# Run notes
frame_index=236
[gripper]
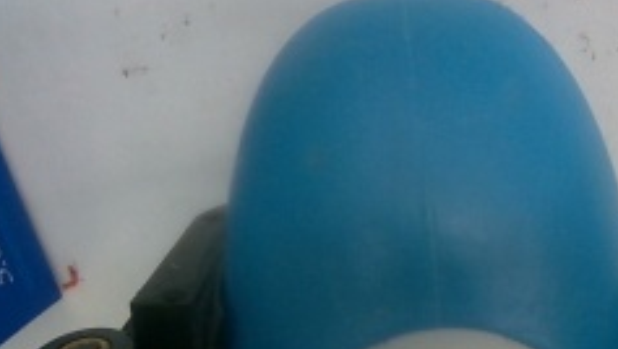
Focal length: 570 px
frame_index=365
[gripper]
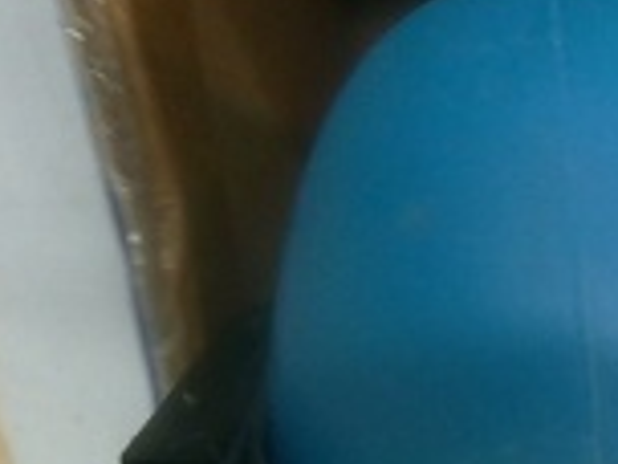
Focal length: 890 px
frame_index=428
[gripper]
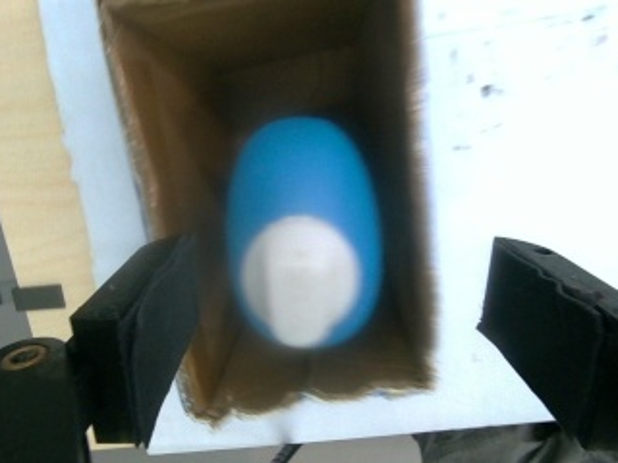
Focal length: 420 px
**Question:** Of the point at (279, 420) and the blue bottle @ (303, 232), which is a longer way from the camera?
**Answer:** point at (279, 420)

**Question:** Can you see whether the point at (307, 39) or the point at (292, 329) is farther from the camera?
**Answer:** point at (307, 39)

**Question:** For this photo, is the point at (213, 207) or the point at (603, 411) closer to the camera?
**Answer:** point at (603, 411)

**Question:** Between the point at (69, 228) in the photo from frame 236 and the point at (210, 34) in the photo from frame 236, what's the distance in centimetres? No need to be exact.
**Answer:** 10

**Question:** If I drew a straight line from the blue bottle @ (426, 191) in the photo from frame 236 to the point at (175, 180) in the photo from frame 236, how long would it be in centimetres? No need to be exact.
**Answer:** 18

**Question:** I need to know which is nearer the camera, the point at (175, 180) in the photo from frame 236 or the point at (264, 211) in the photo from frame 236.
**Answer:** point at (264, 211) in the photo from frame 236

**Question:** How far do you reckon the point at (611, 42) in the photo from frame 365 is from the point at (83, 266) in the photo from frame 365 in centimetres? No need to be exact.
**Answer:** 23

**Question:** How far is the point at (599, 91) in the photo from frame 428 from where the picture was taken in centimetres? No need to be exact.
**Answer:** 28

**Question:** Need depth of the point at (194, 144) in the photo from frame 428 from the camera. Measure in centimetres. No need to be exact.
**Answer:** 20

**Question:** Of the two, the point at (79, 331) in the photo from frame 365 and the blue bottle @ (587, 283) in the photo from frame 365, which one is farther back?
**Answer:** point at (79, 331) in the photo from frame 365

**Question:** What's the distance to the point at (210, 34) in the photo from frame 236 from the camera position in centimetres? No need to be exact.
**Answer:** 22

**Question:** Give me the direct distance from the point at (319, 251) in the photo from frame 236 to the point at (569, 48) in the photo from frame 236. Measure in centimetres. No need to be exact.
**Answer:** 17

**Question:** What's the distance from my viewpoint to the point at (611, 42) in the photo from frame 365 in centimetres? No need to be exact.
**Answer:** 8

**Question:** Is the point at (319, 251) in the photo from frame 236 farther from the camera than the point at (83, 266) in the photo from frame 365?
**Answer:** No.

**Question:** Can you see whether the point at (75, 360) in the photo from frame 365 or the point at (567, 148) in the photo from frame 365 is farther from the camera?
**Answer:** point at (75, 360) in the photo from frame 365

